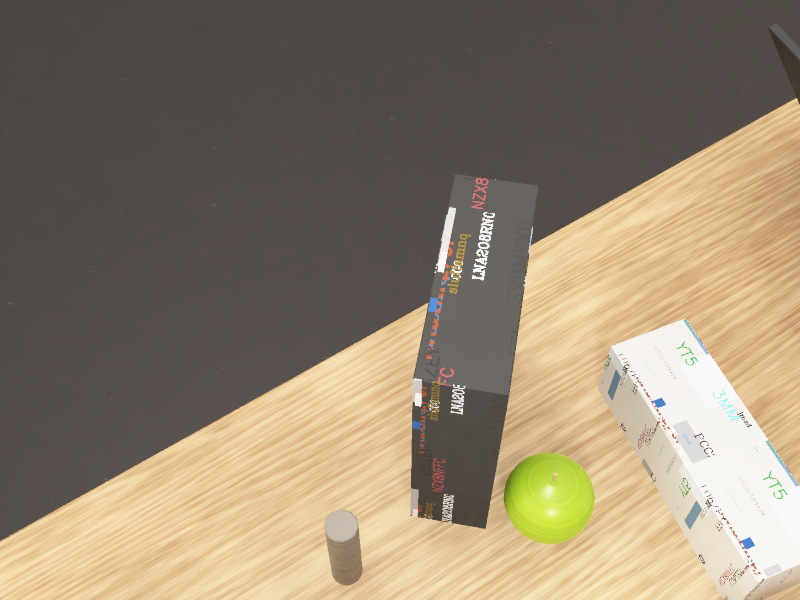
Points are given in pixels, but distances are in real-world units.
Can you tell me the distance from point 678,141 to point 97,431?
1.173 metres

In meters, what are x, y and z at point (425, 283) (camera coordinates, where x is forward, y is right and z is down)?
(1.760, 0.044, -0.028)

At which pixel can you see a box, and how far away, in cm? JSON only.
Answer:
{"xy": [469, 349], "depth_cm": 62.4}

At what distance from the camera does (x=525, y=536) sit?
75.7cm

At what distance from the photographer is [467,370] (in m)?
0.616

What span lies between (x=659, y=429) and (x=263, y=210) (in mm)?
1206

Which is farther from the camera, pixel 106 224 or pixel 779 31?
pixel 106 224

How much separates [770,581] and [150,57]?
171.2cm

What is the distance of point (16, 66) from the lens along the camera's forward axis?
2063 mm

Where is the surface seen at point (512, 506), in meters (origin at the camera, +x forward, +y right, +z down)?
(0.746, 0.082, 0.150)

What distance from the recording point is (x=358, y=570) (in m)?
0.743

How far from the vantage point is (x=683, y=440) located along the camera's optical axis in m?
0.747

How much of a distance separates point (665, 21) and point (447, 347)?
5.611ft

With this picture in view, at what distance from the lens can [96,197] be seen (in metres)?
1.870

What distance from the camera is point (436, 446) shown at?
0.680 meters

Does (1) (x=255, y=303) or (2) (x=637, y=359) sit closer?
(2) (x=637, y=359)

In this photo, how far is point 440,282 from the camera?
2.141 ft

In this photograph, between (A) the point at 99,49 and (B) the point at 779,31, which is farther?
(A) the point at 99,49
